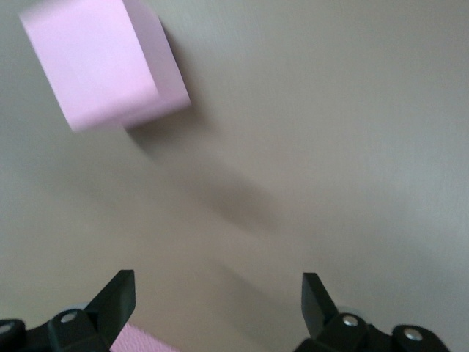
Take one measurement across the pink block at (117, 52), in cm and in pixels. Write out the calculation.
Physical size ≈ 7.7 cm
Edge pixels: (48, 80), (164, 35)
Size in pixels = √((164 − 48)² + (80 − 35)²) = 124 px
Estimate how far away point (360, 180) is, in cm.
20.2
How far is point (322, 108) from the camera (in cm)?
19.7
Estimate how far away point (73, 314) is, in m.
0.105
